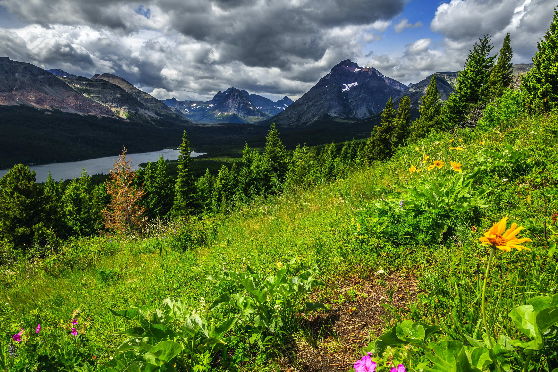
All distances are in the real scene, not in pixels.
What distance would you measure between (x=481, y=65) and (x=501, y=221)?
3526cm

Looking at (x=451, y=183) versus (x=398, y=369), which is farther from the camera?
(x=451, y=183)

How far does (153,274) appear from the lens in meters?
3.26

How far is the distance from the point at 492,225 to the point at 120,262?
215 inches

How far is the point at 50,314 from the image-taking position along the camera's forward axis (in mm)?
2484

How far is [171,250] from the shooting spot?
4766mm

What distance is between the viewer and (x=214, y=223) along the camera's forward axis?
18.1 feet

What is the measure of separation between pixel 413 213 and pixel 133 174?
116 feet

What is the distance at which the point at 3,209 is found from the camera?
75.3 feet

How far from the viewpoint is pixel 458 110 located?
28.0 meters

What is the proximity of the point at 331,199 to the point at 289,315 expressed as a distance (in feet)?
10.4

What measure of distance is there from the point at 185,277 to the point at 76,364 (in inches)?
56.5

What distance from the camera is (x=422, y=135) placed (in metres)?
26.8

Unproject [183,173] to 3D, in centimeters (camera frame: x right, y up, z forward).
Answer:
(-1324, 173, 3347)

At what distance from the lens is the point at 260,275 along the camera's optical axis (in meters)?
2.35

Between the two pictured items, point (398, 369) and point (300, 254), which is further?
point (300, 254)

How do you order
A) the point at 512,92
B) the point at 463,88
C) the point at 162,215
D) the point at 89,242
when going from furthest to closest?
the point at 162,215 > the point at 463,88 > the point at 512,92 > the point at 89,242

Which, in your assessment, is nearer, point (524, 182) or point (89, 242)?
point (524, 182)

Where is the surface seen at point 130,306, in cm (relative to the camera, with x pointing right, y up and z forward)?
(-136, -110, 220)

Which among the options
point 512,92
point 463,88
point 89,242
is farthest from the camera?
point 463,88

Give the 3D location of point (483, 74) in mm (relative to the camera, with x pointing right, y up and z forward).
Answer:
(22116, 12037, 26047)

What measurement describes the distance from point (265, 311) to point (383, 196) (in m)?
2.40

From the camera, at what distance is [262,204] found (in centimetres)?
627
